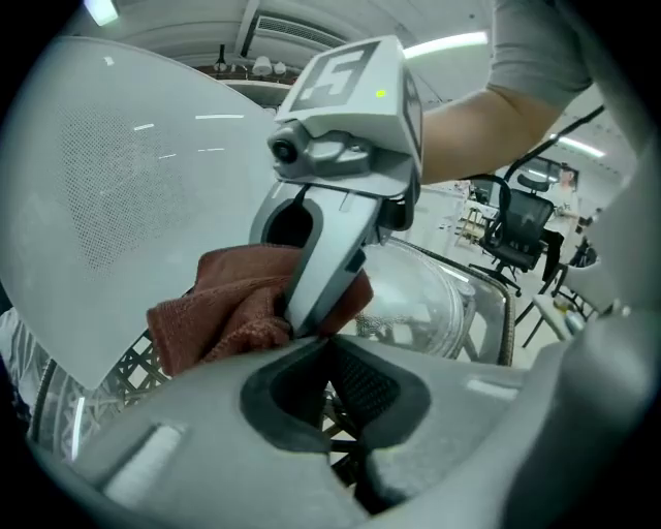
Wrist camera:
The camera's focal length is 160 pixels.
Give me the range from the camera to the point at column 454, row 254. I need it in meters.

1.75 m

Using depth, how far is the point at column 463, row 253 from the point at column 454, row 254? I need it in meters.

0.20 m

Is the point at column 463, row 253 in excess of 1 m from the lens? Write 1 for yes and 0 for no.

1

